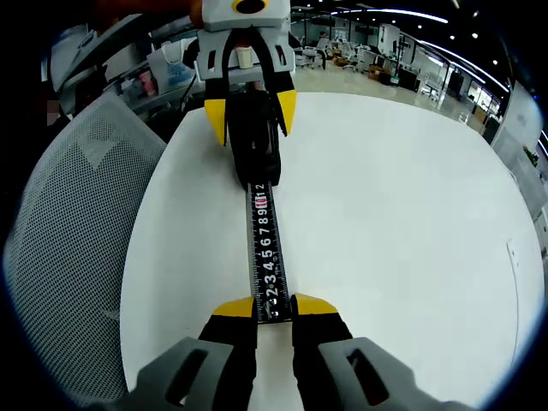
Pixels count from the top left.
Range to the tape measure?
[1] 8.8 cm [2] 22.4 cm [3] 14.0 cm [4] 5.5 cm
[3]
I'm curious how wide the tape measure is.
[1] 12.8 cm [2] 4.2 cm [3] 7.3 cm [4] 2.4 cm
[4]
